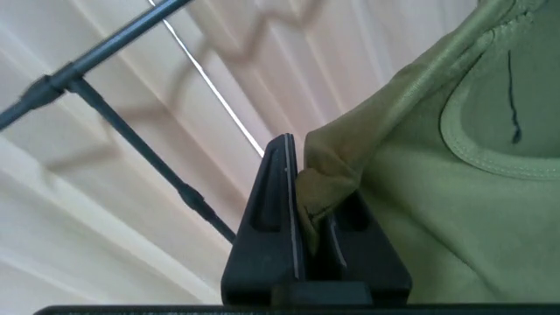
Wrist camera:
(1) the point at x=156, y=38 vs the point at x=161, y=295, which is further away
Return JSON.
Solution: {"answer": "point at x=161, y=295"}
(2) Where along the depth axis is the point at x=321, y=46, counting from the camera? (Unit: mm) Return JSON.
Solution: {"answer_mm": 747}
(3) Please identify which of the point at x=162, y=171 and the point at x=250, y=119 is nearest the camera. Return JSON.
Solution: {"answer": "point at x=162, y=171"}
